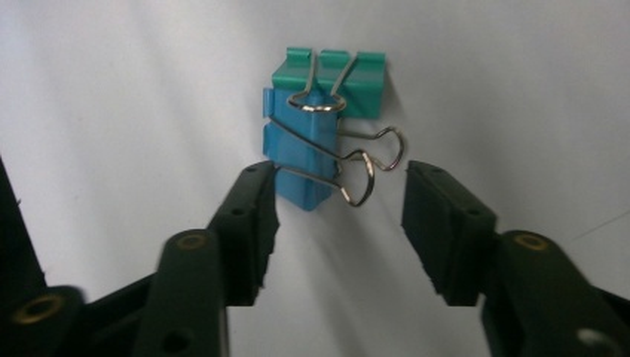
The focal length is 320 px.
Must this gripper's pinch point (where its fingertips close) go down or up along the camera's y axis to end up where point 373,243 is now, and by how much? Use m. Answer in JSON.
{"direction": "down", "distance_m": 0.020}

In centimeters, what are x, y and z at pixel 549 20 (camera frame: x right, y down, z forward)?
(9.7, -6.5, 13.2)

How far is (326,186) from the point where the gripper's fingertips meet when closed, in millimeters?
16

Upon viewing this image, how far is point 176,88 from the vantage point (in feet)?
0.49

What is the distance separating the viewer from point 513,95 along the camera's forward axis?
131 mm

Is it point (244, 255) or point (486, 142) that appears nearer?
point (244, 255)

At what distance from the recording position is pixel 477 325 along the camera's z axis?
124 millimetres

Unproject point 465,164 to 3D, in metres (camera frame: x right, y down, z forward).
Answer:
(0.061, -0.006, 0.131)

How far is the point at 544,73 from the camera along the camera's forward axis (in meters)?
0.13

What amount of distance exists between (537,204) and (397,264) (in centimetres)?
5.9

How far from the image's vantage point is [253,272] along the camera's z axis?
7.4cm

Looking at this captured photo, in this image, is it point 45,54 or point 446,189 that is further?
point 45,54

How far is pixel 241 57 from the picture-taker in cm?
14.7

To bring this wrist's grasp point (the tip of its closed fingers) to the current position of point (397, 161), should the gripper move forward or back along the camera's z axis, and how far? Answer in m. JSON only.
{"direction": "forward", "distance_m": 0.021}

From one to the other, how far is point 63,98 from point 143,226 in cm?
7.6

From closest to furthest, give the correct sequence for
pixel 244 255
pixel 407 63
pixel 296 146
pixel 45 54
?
1. pixel 244 255
2. pixel 296 146
3. pixel 407 63
4. pixel 45 54

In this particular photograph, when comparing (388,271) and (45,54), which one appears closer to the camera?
(388,271)

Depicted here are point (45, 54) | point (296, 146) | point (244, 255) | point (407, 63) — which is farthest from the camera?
point (45, 54)

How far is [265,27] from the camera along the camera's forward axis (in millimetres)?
147

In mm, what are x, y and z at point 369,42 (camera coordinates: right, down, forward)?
(24, -59, 141)

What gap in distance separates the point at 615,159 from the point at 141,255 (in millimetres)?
198

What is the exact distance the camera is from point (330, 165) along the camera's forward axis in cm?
12.5

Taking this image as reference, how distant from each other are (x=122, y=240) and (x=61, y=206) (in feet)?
0.12

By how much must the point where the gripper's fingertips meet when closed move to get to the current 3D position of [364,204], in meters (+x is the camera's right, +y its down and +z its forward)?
(0.012, 0.004, 0.021)

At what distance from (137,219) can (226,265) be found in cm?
9.3

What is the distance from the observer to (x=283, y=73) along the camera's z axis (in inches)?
4.80

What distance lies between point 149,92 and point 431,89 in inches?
5.01
